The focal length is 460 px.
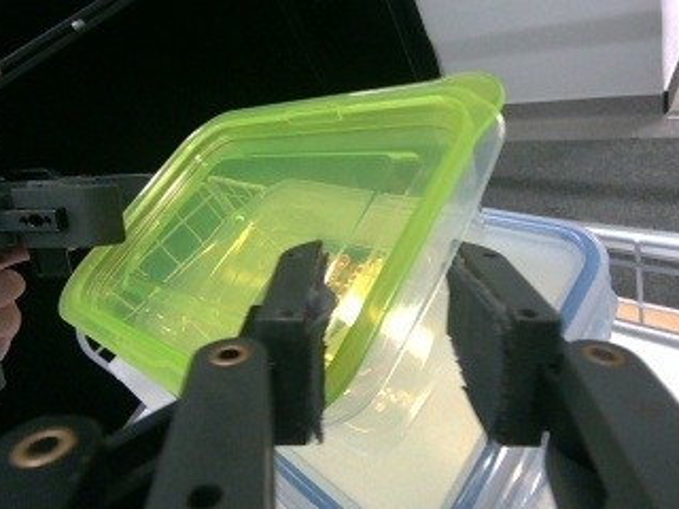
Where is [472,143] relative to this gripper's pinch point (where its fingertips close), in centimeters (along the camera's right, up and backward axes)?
(3.3, 4.5, -3.9)

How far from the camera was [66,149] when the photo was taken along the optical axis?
3.357 ft

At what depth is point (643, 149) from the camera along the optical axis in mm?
1392

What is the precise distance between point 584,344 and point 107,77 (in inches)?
47.68

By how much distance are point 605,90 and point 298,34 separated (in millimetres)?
1009

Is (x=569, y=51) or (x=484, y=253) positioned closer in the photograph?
(x=484, y=253)

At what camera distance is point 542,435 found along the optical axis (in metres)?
0.082

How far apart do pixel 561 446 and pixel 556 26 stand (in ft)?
5.480

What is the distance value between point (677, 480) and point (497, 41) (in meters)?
1.767

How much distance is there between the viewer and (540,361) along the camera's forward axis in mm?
78

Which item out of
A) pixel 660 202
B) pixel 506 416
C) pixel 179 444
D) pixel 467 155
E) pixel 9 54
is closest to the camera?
pixel 179 444

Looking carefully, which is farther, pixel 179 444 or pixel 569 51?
pixel 569 51

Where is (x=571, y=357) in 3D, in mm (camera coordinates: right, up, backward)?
(37, -16, -72)

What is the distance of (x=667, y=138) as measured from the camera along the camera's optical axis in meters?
1.380

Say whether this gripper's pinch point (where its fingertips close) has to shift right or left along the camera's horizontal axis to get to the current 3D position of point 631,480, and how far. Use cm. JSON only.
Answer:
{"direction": "right", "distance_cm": 2.2}

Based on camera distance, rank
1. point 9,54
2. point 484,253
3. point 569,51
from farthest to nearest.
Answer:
point 569,51
point 9,54
point 484,253

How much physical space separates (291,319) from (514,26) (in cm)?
170.7

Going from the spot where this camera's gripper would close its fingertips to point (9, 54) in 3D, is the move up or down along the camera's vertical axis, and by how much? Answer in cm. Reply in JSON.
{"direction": "up", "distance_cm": 40.7}

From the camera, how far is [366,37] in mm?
1337

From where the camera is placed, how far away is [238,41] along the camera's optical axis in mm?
1278

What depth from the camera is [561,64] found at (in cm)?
150.4

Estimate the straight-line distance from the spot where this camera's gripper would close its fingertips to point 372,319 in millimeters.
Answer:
12

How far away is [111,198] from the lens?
0.168 m

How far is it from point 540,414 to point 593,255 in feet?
0.311

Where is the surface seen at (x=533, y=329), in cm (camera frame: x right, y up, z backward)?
(3.3, -1.3, -7.7)

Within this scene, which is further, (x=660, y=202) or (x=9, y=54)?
(x=660, y=202)

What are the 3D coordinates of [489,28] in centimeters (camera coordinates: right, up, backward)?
(50.8, 76.6, -154.5)
